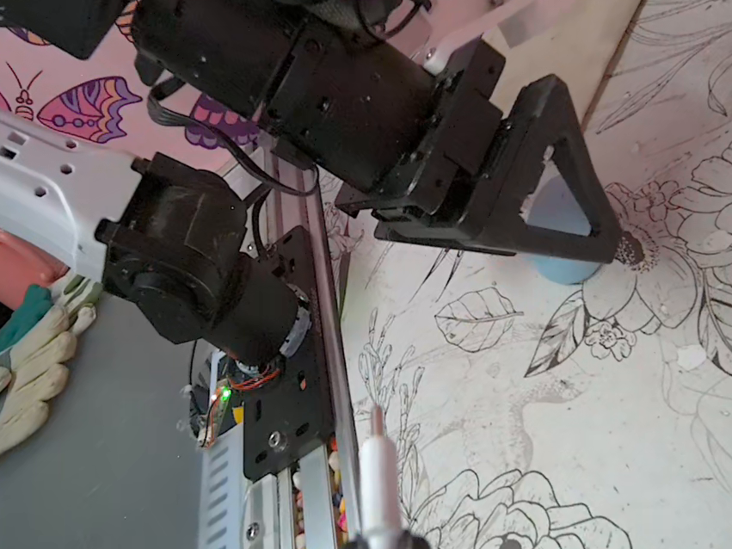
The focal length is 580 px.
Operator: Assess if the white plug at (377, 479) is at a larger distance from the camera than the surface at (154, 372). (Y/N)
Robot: N.
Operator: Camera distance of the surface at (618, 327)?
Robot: 282 millimetres.
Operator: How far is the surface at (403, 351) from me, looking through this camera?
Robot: 367 millimetres.
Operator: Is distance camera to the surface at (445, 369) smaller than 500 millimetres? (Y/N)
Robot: Y.
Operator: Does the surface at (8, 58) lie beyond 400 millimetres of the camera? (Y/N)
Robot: Y.
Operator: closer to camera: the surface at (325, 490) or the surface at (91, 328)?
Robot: The surface at (325, 490).
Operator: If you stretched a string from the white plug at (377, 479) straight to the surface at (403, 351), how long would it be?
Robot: 270 millimetres.
